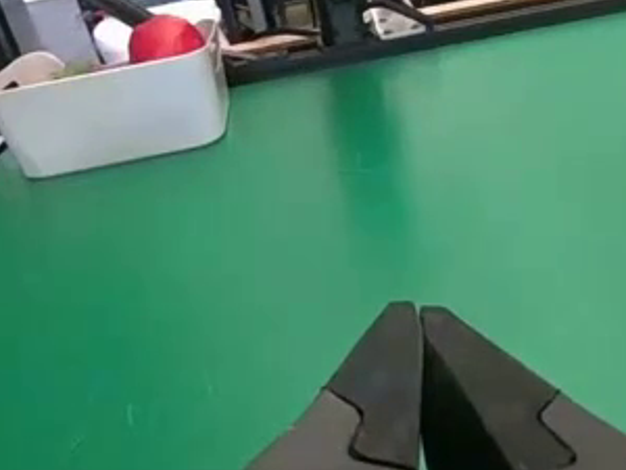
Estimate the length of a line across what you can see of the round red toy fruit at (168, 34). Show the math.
Actual size ≈ 5.6 cm
Edges: (129, 42), (197, 29)
Apparent size = √((197 − 129)² + (42 − 29)²) = 69 px
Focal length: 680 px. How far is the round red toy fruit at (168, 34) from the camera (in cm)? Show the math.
Depth = focal length × actual size / apparent size = 680 × 5.6 / 69 = 55.2 cm
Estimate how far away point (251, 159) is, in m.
0.541
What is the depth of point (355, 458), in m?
0.060
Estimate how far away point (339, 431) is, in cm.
6.5
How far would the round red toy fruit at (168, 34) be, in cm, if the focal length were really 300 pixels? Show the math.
Depth = focal length × actual size / apparent size = 300 × 5.6 / 69 = 24.3 cm
